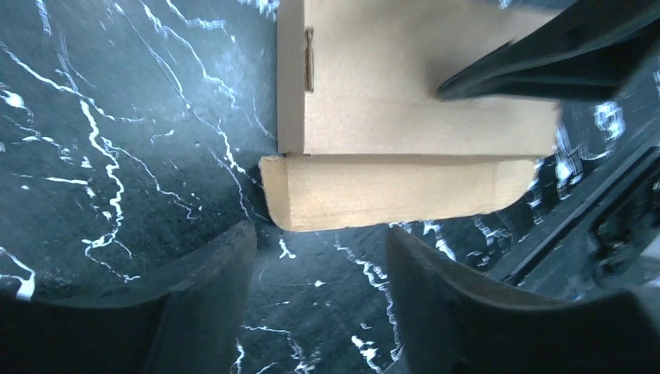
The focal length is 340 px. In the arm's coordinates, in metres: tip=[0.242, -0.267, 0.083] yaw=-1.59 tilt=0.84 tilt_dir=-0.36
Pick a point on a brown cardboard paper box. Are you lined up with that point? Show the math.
Brown cardboard paper box: pixel (360, 91)
Where the gripper would land if it went straight down: (282, 207)
Offset right in the picture ≈ 0.031 m
Offset up in the picture ≈ 0.067 m
Picture right, in the arm's axes = (cos(yaw), sin(yaw)) = (cos(-1.59), sin(-1.59)) = (-0.019, -1.000)
Picture up, in the arm's axes = (-sin(yaw), cos(yaw)) = (1.000, -0.019)
Move = offset right × picture right + offset up × picture up = 0.031 × (-0.019, -1.000) + 0.067 × (1.000, -0.019) = (0.066, -0.032) m
Target = tip + move = (0.242, -0.267) + (0.066, -0.032) = (0.308, -0.299) m
Length of the move = √(0.066² + (-0.032)²) = 0.073 m
Lined up (within 0.02 m)? 0.073 ≥ 0.02, so no
